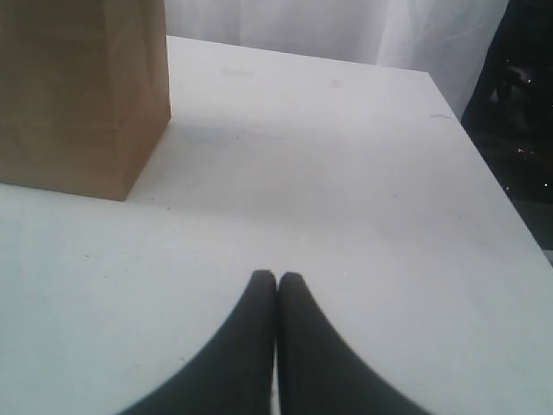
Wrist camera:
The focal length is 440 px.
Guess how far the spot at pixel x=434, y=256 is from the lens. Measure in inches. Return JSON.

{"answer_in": 14.4}

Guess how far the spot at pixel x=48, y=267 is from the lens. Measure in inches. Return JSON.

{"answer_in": 12.4}

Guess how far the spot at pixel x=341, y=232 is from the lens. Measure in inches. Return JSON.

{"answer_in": 14.8}

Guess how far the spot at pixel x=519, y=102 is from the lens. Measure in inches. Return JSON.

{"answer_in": 80.6}

